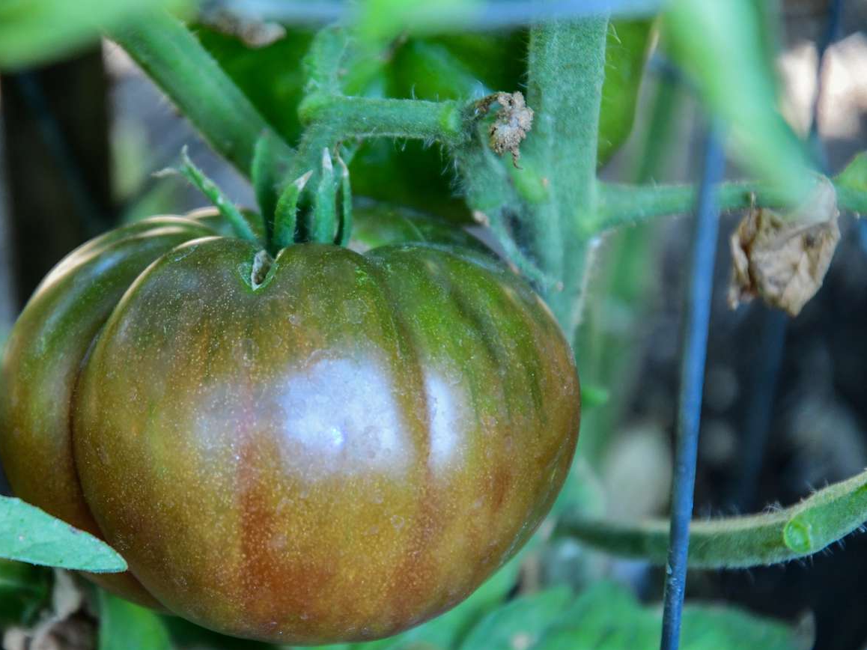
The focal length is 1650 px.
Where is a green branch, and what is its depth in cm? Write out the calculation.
Pixel: (195, 85)
Opposite edges: (130, 13), (276, 157)
Span in pixels = √((276 − 130)² + (157 − 13)²) = 205 px
True span ≈ 3.5 cm
Distance = focal length × true span ÷ span in pixels = 1650 × 3.5 ÷ 205 = 28.2 cm
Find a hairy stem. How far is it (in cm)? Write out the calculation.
Pixel: (564, 150)
Opposite edges: (564, 328), (566, 22)
Span in pixels = √((566 − 564)² + (328 − 22)²) = 306 px
True span ≈ 4.9 cm
Distance = focal length × true span ÷ span in pixels = 1650 × 4.9 ÷ 306 = 26.4 cm
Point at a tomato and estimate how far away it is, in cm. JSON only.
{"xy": [293, 422], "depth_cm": 23.7}
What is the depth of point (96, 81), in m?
0.416
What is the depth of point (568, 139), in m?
0.262
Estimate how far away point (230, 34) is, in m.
0.304
